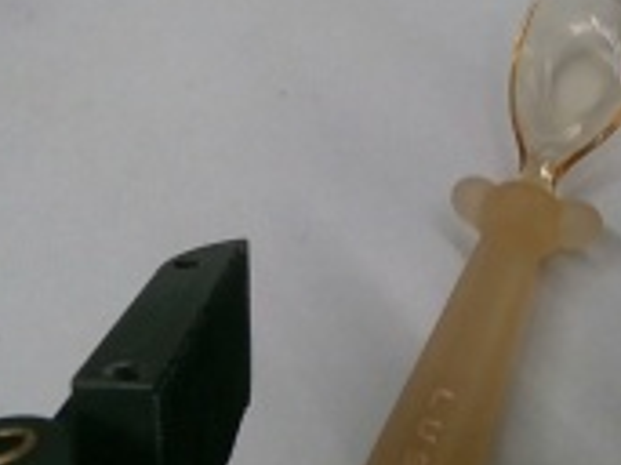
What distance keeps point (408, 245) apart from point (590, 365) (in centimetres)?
4.0

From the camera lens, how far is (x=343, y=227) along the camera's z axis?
155 millimetres

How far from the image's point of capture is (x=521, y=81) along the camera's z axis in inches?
6.15

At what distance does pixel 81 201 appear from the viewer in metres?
0.174

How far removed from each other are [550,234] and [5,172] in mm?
120

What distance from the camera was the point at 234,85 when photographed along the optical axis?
0.179m

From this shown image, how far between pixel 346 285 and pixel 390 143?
0.032 meters

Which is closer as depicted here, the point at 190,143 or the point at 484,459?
the point at 484,459

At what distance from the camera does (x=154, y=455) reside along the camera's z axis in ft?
0.217

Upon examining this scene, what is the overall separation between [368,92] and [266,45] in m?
0.029

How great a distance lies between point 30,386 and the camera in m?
0.155

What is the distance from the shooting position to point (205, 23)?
19.1 cm

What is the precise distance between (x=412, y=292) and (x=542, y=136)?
3.9 cm

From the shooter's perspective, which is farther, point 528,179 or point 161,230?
point 161,230

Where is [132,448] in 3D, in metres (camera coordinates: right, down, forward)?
(-0.014, 0.018, 0.066)

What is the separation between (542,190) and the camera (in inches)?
5.43

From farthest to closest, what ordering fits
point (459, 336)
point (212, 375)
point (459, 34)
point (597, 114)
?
point (459, 34)
point (597, 114)
point (459, 336)
point (212, 375)

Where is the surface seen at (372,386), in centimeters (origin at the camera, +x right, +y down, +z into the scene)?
(1.1, 2.7, 13.8)

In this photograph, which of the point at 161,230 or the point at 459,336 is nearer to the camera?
the point at 459,336

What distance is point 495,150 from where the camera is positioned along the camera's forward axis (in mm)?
155

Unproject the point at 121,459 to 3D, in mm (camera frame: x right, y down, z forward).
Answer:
(-15, 19, 66)

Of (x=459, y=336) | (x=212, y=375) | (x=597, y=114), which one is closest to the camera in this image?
(x=212, y=375)

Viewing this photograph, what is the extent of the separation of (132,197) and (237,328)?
0.086 meters
